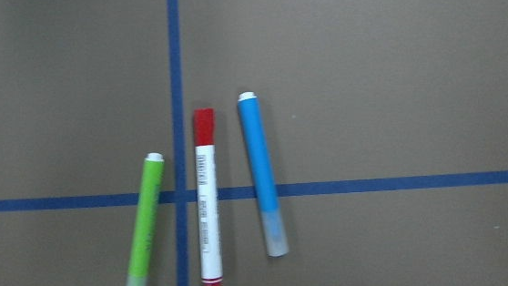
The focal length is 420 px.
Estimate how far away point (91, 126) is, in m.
0.37
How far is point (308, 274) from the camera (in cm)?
34.0
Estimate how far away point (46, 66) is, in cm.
37.8
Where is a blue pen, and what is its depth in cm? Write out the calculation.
Location: (276, 243)
Edge pixels: (245, 92), (279, 255)
Size in the image = √((279 - 245)² + (255 - 92)²) = 167 px
Actual size ≈ 13.4 cm
Depth = focal length × actual size / size in the image = 420 × 13.4 / 167 = 33.7 cm
